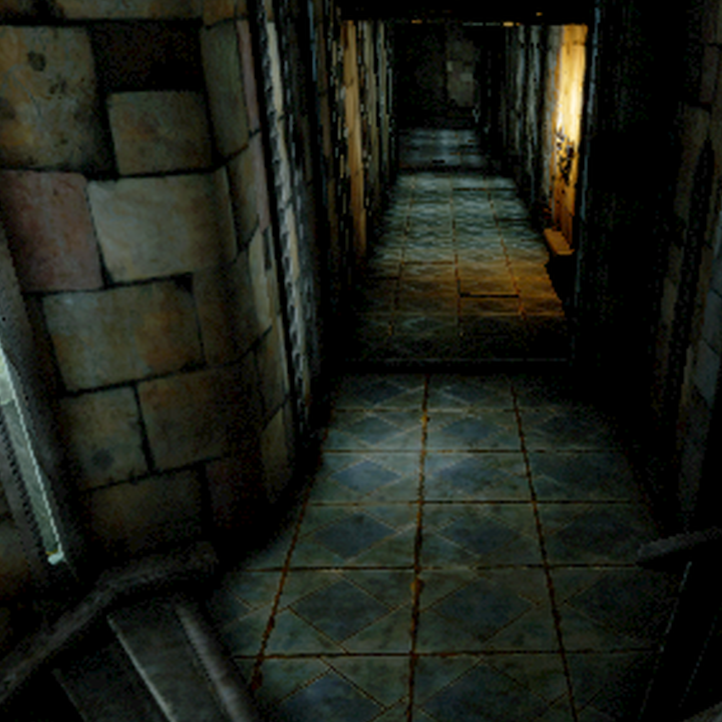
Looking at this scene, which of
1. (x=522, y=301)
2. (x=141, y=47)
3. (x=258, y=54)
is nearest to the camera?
(x=141, y=47)

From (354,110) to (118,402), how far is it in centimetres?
851

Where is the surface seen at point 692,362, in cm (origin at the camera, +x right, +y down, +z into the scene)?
(266, 1, 626)

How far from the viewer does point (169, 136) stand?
200 inches

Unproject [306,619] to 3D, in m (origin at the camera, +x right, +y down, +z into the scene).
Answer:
(-0.35, 1.71, 5.26)

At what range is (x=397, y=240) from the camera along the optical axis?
15908 mm

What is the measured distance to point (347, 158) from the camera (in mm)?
11364

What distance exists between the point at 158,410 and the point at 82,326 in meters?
0.68

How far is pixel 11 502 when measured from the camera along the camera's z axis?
5.17m

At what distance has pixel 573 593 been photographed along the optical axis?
5293 millimetres

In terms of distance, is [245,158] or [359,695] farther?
[245,158]

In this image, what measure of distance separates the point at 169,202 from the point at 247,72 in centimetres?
123

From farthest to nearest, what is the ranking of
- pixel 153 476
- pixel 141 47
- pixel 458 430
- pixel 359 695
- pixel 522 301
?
1. pixel 522 301
2. pixel 458 430
3. pixel 153 476
4. pixel 141 47
5. pixel 359 695

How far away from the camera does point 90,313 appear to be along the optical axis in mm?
5148

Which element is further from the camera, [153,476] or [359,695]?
[153,476]

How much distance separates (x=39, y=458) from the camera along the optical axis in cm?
542

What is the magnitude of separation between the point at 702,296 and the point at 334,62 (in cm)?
603

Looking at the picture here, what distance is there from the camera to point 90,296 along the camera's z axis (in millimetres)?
5124

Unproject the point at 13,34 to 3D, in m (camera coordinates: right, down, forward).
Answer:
(-1.62, -1.51, 4.66)

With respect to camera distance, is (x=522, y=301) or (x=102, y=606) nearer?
(x=102, y=606)

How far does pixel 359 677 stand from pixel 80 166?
10.6ft

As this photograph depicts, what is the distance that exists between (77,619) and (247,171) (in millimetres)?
3080

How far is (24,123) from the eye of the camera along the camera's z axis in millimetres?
4771
